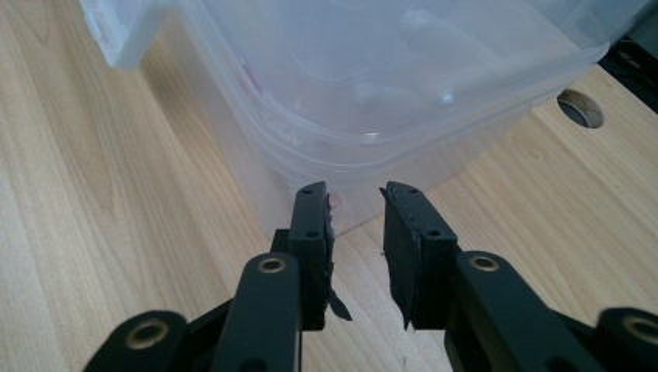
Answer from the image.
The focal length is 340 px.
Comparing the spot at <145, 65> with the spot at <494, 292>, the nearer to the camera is the spot at <494, 292>.
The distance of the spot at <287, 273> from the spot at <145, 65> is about 23.7 cm.
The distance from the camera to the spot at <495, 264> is 7.1 cm.
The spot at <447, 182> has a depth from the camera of 24.6 cm.
